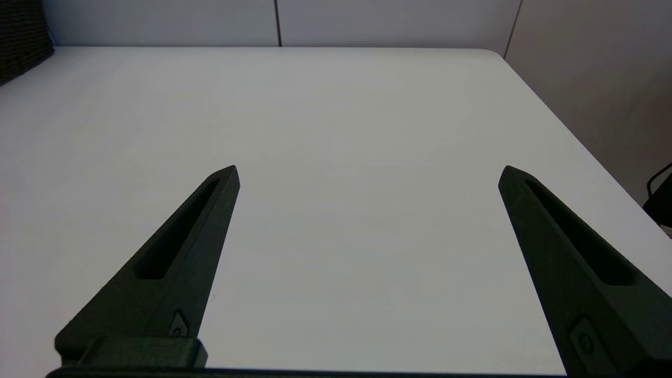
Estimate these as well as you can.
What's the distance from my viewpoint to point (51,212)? 12.8 in.
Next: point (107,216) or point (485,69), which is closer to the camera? Point (107,216).
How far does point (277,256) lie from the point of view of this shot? 11.2 in.
